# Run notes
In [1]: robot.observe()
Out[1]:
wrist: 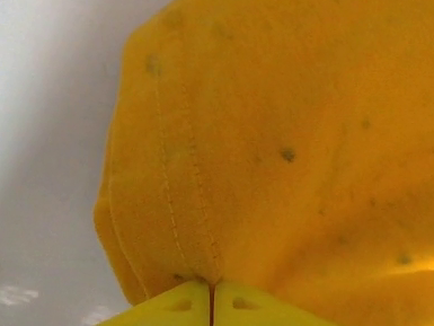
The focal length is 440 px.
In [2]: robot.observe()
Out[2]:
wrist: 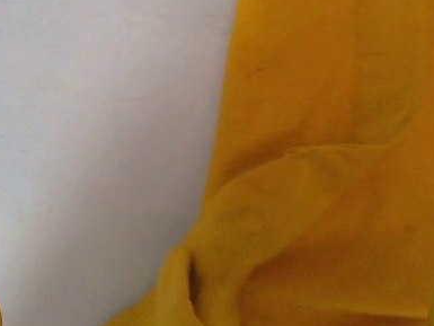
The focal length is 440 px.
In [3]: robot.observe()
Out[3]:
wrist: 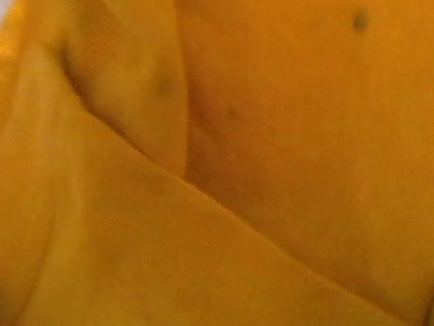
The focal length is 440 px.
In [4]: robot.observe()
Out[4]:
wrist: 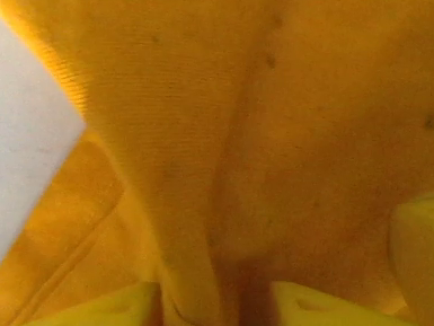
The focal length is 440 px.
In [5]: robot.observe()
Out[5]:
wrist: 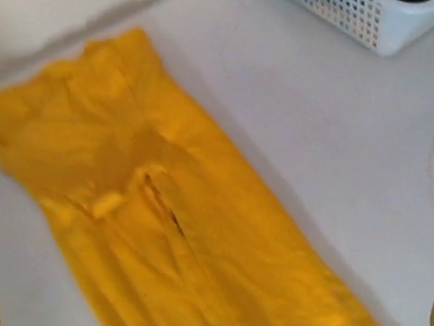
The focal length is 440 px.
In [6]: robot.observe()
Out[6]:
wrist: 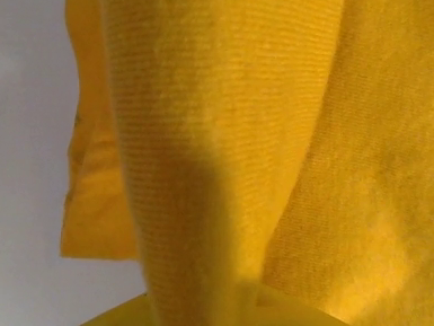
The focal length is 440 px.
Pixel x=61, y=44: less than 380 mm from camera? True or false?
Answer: True.
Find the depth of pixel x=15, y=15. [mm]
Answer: 227
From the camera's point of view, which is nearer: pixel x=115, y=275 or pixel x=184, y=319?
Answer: pixel x=184, y=319
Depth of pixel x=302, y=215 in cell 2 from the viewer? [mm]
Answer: 148
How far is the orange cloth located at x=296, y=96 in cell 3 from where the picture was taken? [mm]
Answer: 90
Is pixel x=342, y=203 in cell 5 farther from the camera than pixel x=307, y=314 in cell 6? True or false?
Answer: True.
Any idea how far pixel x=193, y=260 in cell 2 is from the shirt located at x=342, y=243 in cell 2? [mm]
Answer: 51
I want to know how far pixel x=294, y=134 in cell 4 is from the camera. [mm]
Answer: 95
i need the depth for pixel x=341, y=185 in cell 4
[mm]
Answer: 98
